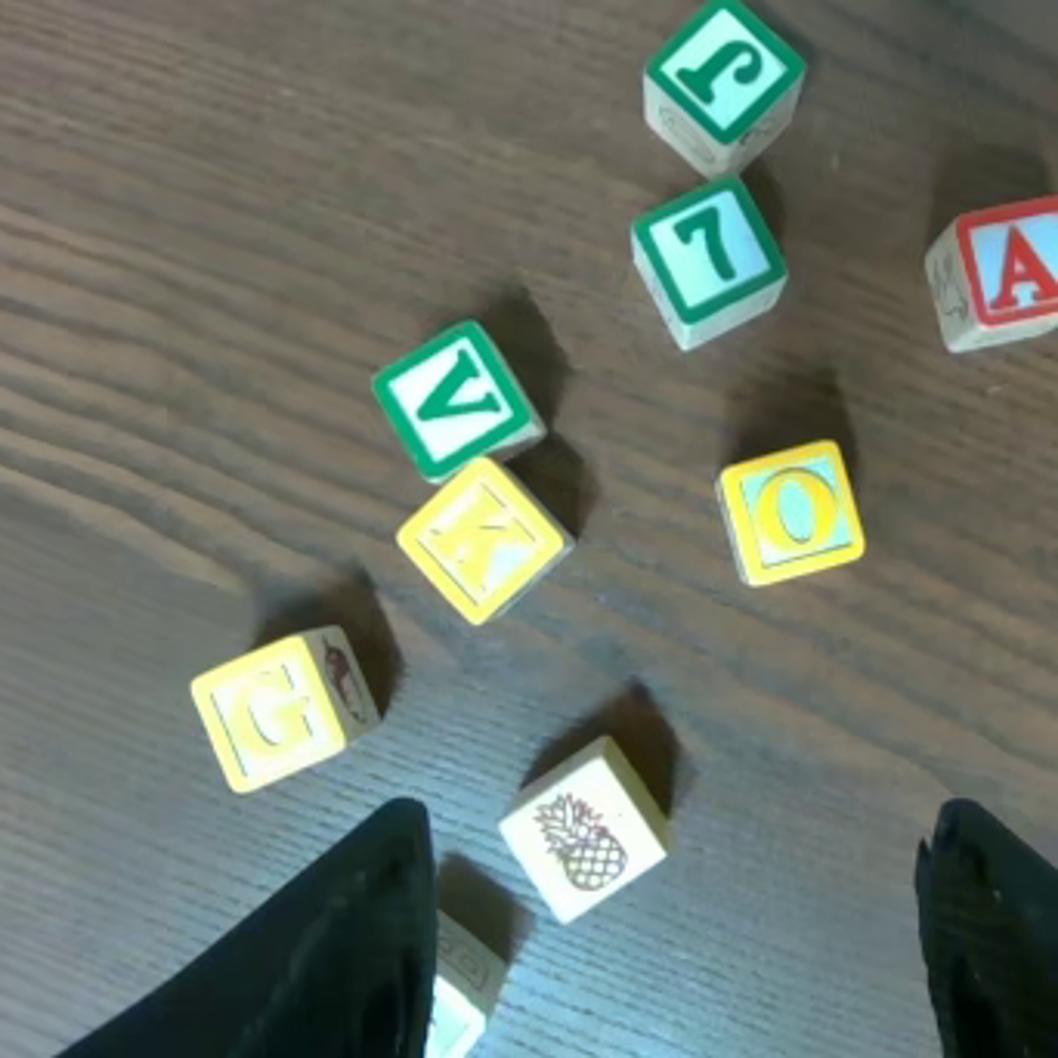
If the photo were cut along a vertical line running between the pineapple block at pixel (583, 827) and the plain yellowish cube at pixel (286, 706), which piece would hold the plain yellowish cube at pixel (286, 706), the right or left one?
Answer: Left
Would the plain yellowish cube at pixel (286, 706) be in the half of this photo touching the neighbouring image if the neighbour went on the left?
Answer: Yes
